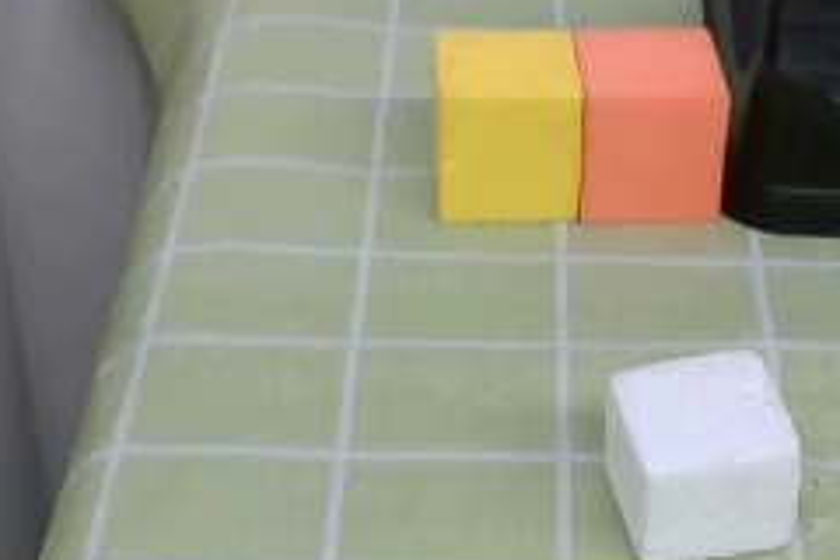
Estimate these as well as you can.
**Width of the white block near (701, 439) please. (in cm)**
Roughly 4.0 centimetres.

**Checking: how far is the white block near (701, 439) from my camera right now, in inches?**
Close to 16.5 inches.

